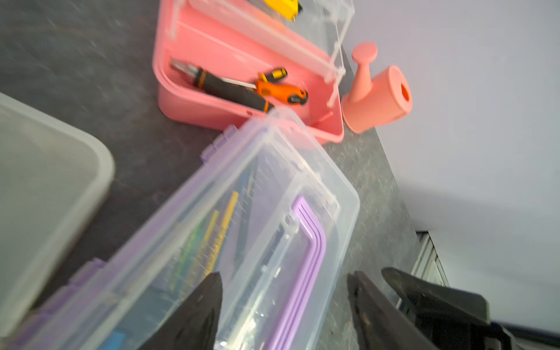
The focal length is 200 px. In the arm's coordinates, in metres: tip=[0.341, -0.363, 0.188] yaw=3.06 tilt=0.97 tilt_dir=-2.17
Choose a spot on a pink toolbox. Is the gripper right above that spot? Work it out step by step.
Pink toolbox: at (193, 39)
Where the gripper would land: (195, 261)
Gap right in the image ≈ -0.043 m
Gap up in the image ≈ 0.275 m
Image right, in the arm's axes = (cos(yaw), sin(yaw)) = (cos(3.06), sin(3.06)) = (-0.997, 0.082)
Image up, in the arm's axes = (-sin(yaw), cos(yaw)) = (-0.082, -0.997)
Move = gap right × image right + gap up × image up = -0.043 × (-0.997, 0.082) + 0.275 × (-0.082, -0.997) = (0.020, -0.278) m
New position = tip + move = (0.341, -0.363) + (0.020, -0.278) = (0.361, -0.641) m
Length of the move = √(0.020² + (-0.278)²) = 0.279 m
Lined up (within 0.02 m)? 0.279 ≥ 0.02, so no
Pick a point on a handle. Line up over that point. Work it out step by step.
Handle: at (288, 94)
Where the gripper would land: (195, 261)
Gap right in the image ≈ 0.109 m
Gap up in the image ≈ 0.243 m
Image right, in the arm's axes = (cos(yaw), sin(yaw)) = (cos(3.06), sin(3.06)) = (-0.997, 0.082)
Image up, in the arm's axes = (-sin(yaw), cos(yaw)) = (-0.082, -0.997)
Move = gap right × image right + gap up × image up = 0.109 × (-0.997, 0.082) + 0.243 × (-0.082, -0.997) = (-0.129, -0.233) m
New position = tip + move = (0.341, -0.363) + (-0.129, -0.233) = (0.212, -0.596) m
Length of the move = √((-0.129)² + (-0.233)²) = 0.266 m
Lined up already (within 0.02 m)? 0.266 ≥ 0.02, so no
